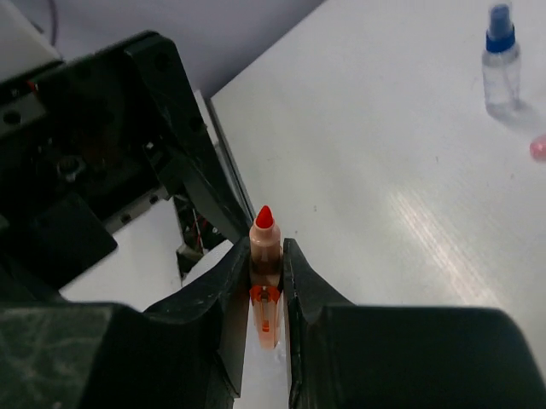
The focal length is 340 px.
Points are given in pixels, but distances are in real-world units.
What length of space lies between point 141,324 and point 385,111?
1.529ft

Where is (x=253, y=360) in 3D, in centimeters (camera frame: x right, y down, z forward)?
(-3.2, 19.0, 39.8)

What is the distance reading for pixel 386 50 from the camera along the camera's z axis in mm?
499

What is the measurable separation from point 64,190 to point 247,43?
622mm

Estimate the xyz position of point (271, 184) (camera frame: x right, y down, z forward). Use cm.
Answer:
(-1.3, -2.7, 51.0)

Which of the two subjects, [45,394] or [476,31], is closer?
[45,394]

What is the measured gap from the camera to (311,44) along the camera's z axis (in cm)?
60.1

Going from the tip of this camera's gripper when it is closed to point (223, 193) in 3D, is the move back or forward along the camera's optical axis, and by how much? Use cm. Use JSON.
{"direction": "forward", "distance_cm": 2.6}

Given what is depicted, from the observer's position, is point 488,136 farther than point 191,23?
No

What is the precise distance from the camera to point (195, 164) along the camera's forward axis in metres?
0.17

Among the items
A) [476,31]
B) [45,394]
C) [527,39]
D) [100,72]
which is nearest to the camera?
[45,394]

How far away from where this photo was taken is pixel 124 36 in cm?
60.9

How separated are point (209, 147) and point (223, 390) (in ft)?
0.39

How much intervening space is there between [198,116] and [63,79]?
58mm

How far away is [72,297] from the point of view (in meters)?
0.67

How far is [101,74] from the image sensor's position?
0.15m

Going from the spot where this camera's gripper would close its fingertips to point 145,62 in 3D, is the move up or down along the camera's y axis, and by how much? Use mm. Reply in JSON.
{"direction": "up", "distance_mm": 81}

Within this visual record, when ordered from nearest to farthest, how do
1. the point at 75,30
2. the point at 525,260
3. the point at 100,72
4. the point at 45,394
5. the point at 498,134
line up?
the point at 45,394
the point at 100,72
the point at 525,260
the point at 498,134
the point at 75,30

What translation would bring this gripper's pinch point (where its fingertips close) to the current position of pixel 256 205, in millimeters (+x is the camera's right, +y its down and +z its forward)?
(-31, -14, 359)

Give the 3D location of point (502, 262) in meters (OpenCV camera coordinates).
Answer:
(0.208, 0.056, 0.310)

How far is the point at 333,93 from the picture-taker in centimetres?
52.1

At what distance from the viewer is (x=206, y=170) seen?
0.559ft

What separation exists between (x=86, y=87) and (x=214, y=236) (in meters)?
0.39

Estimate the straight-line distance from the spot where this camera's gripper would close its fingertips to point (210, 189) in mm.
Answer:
47

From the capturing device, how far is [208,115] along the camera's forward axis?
2.196ft

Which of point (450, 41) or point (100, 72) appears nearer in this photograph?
point (100, 72)

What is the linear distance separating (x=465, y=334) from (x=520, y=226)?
1.152 feet
